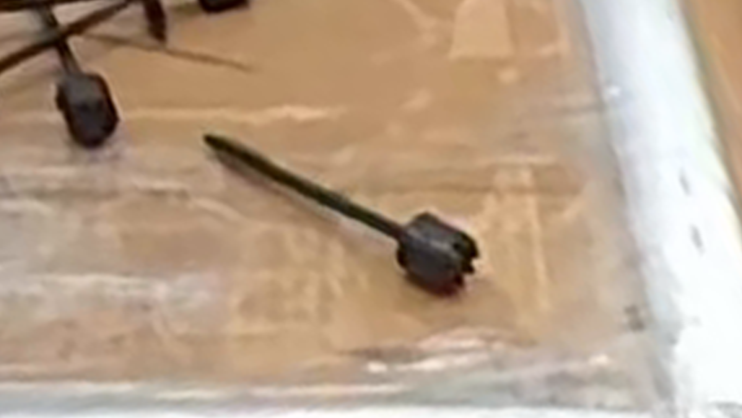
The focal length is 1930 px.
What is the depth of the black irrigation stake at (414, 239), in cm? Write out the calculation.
Edges: (204, 134), (471, 276)
Actual size ≈ 7.7 cm
Size in pixels = √((471 - 204)² + (276 - 134)²) = 302 px
Distance = focal length · actual size / size in pixels = 1930 · 7.7 / 302 = 49.2 cm
